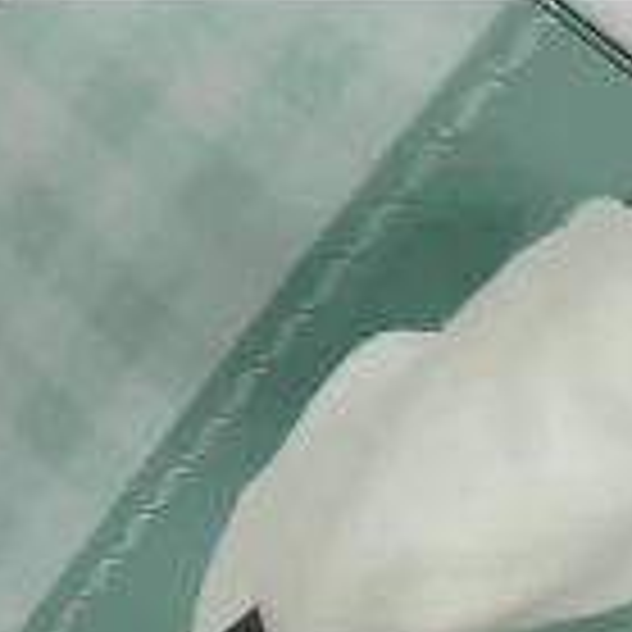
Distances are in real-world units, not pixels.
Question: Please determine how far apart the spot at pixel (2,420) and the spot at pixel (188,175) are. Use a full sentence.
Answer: The Euclidean distance from the spot at pixel (2,420) to the spot at pixel (188,175) measures 18.3 centimetres.

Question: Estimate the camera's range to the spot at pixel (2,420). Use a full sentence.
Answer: The estimated depth of the spot at pixel (2,420) from the camera is 61.0 centimetres.

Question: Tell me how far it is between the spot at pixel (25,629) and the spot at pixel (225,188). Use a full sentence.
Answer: The distance of the spot at pixel (25,629) from the spot at pixel (225,188) is about 28.6 centimetres.

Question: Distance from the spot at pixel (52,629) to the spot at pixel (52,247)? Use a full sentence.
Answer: The segment joining the spot at pixel (52,247) and the spot at pixel (52,629) has a length of 22.5 centimetres.

